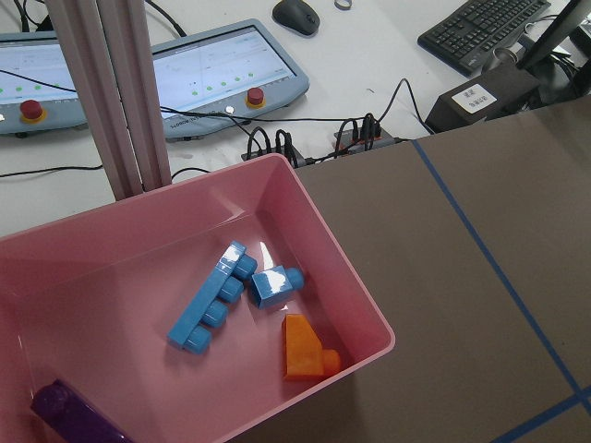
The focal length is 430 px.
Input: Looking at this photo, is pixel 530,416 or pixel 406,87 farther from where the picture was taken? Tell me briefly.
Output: That's pixel 406,87.
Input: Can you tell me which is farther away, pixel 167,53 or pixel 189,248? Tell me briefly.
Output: I think pixel 167,53.
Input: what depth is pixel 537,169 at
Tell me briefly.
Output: It's 67.4 centimeters away.
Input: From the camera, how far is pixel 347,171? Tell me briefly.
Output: About 61.5 centimeters from the camera.
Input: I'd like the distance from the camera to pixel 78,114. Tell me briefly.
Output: Its depth is about 69.0 centimeters.
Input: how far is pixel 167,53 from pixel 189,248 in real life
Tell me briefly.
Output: 46.1 centimeters or so.
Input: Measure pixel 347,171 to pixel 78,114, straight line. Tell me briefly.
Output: About 44.1 centimeters.
